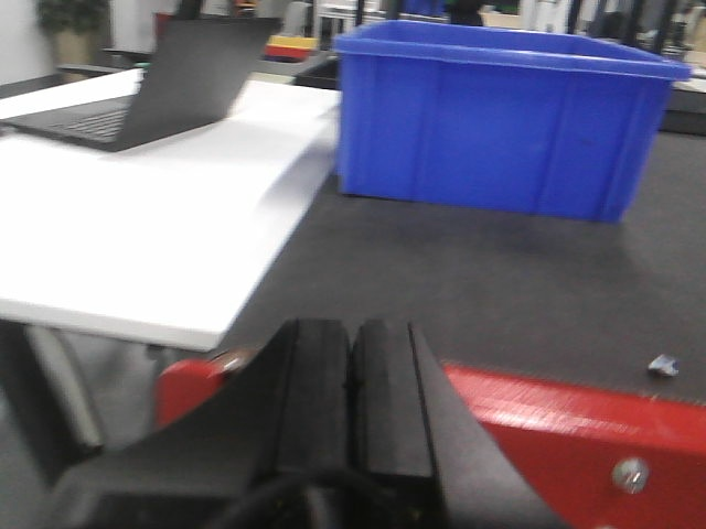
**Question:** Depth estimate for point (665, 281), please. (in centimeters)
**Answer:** 48.3 cm

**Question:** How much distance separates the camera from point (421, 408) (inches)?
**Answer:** 3.4 in

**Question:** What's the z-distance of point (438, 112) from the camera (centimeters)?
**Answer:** 55.6 cm

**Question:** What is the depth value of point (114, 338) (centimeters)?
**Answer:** 39.6 cm

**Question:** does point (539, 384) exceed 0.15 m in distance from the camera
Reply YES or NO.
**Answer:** YES

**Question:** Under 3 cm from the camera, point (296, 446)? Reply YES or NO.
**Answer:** NO

